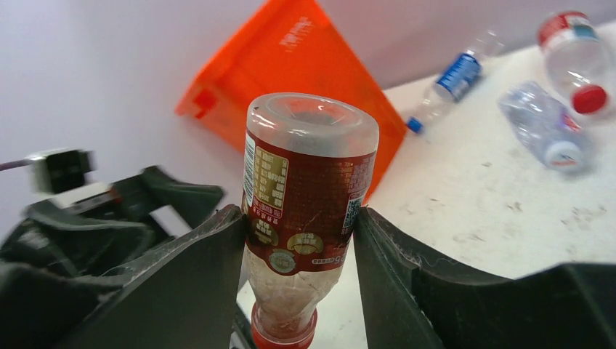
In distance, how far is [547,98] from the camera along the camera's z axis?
0.425 m

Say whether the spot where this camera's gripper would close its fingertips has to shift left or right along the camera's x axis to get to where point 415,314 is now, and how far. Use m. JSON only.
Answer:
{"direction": "right", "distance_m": 0.027}

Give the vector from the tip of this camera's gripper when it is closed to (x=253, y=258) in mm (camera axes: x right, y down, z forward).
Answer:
(-22, 22, 2)

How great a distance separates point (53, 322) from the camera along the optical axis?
1.55 inches

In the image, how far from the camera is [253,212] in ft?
0.459

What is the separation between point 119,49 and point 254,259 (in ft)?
2.310

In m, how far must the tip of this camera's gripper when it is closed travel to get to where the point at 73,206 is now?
0.255

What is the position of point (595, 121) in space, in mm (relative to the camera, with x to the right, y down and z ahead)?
(357, -65, 384)

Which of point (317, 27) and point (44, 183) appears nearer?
point (44, 183)

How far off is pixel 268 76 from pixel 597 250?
45.5 centimetres

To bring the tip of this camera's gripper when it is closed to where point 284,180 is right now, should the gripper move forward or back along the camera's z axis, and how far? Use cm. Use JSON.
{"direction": "back", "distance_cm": 2.4}

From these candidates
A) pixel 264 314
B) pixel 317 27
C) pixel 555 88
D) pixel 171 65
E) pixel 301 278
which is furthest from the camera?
pixel 171 65

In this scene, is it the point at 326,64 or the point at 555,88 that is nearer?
the point at 555,88

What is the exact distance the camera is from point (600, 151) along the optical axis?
355 mm

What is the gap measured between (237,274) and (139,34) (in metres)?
0.733

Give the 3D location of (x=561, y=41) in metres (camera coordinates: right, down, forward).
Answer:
(0.352, -0.183, 0.429)

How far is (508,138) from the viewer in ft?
1.530

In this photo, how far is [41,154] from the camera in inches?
12.17

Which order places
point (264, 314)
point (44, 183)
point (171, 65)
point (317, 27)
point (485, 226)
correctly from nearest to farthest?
point (264, 314) → point (44, 183) → point (485, 226) → point (317, 27) → point (171, 65)

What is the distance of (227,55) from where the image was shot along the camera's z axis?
1.516ft

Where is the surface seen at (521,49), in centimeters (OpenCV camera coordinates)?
(41.1, -23.8, 59.3)

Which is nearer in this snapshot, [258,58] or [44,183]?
[44,183]

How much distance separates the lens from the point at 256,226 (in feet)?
0.462

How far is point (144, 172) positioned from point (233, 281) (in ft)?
0.963

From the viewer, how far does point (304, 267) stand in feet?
0.461

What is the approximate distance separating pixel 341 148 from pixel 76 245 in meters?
0.254

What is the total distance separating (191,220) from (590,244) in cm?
40.9
